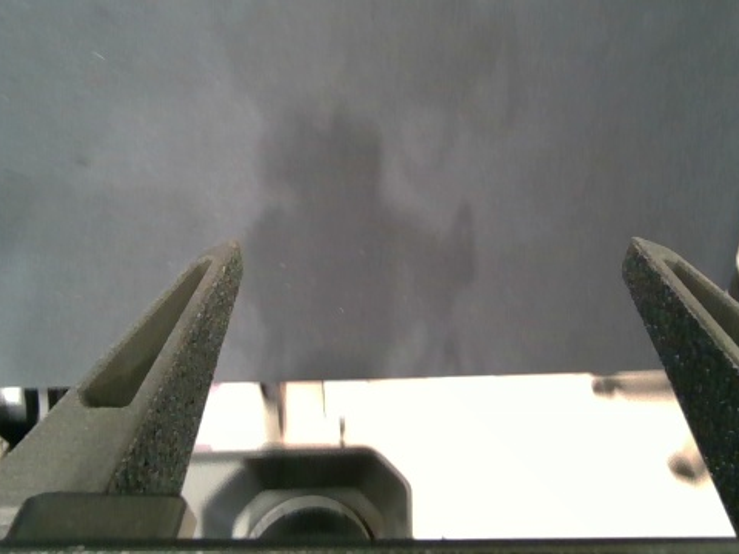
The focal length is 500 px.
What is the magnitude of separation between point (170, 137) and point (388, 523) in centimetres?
29.3

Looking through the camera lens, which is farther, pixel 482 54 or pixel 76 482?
pixel 482 54

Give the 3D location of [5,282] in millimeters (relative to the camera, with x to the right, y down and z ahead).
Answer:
(-187, 3, 261)

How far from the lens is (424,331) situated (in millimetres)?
300

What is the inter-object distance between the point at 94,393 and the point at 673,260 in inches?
4.61

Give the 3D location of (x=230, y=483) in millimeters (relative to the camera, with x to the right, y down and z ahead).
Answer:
(-93, 139, 337)

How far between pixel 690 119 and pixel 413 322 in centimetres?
19.8

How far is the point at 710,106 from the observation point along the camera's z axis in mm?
277

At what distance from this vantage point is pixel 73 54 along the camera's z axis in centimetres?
23.4

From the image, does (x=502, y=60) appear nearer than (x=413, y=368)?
Yes

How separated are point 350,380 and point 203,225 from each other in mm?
123

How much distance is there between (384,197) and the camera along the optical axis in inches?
10.69

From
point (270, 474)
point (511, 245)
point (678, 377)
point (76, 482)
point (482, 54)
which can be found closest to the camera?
point (76, 482)

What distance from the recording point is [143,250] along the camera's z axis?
0.868ft

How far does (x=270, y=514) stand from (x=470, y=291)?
0.676ft

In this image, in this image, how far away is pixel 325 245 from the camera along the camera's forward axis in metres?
0.276

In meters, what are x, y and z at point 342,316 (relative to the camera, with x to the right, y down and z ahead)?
(-0.015, 0.023, 0.290)

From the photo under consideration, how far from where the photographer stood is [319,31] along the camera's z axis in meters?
0.242

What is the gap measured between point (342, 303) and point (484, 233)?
3.57 inches

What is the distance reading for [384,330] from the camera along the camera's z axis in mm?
296

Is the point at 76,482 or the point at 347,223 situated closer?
the point at 76,482

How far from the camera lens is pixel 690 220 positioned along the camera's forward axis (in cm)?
29.8

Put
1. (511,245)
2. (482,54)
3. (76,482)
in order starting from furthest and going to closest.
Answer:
(511,245)
(482,54)
(76,482)
